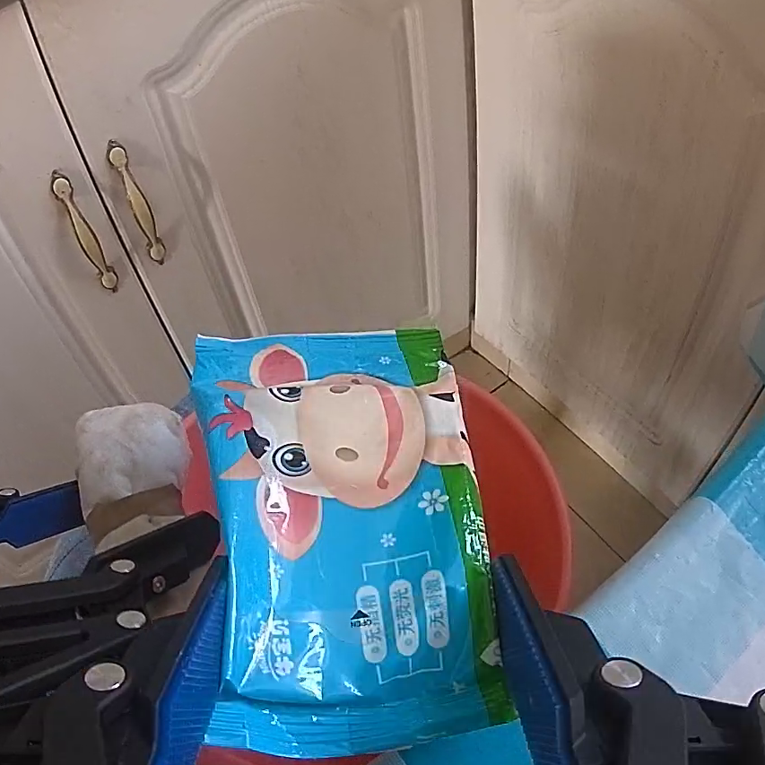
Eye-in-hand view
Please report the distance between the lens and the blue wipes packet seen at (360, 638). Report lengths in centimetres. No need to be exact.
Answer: About 11 cm.
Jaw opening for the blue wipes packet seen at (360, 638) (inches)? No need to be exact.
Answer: About 2 in, judging by the image.
